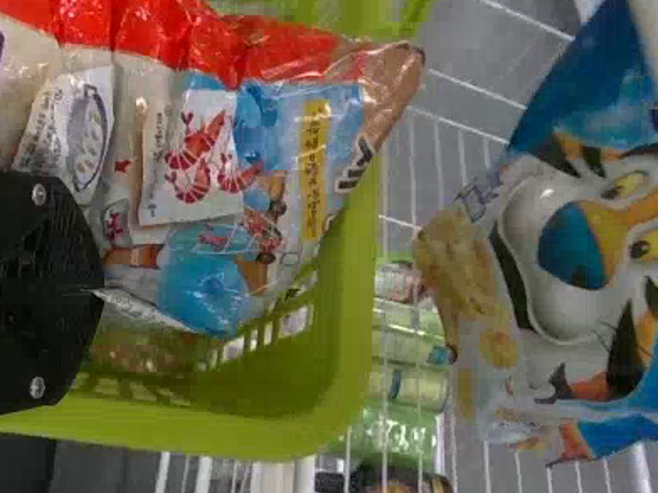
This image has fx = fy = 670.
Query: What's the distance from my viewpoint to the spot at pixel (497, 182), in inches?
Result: 17.2 inches
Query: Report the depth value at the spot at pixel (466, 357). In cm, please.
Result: 42.8 centimetres
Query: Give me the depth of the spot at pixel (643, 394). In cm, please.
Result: 33.7 centimetres
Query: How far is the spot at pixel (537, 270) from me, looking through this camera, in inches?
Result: 15.3 inches
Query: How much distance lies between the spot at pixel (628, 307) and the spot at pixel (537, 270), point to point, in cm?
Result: 5.8 centimetres
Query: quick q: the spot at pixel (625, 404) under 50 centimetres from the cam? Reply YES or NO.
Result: YES
